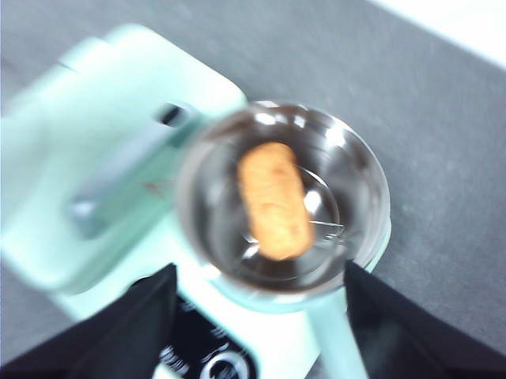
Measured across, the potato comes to 0.046 metres.
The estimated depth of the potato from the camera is 0.252 metres.
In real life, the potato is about 0.090 metres long.
